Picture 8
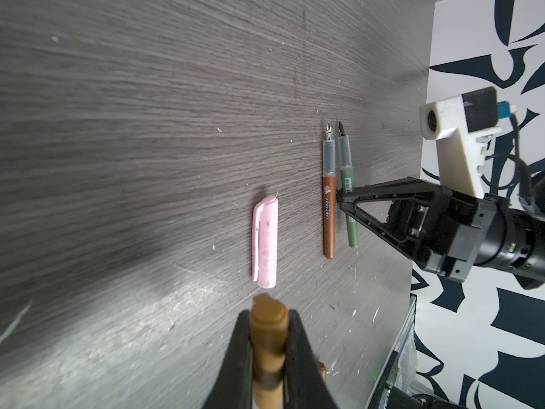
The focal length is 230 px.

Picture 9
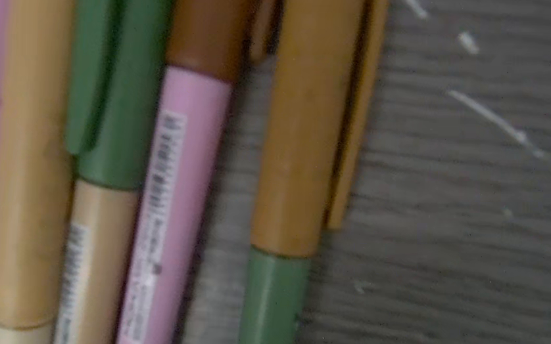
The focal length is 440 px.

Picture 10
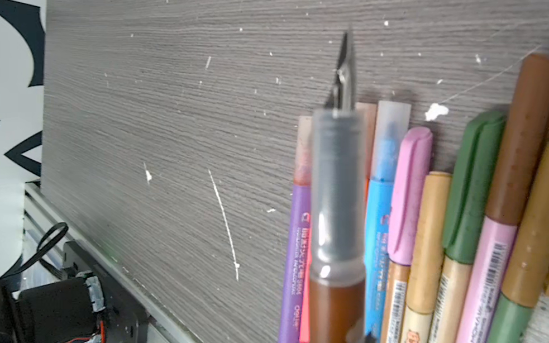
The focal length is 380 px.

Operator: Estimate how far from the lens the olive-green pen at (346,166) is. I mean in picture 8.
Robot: 22.6 cm
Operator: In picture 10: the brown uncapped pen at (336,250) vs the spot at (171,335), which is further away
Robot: the spot at (171,335)
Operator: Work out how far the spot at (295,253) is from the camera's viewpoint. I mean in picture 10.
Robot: 21.3 cm
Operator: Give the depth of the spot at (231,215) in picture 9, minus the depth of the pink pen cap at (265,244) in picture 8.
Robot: -6.2 cm
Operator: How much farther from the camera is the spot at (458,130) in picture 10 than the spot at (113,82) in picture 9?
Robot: 7.7 cm
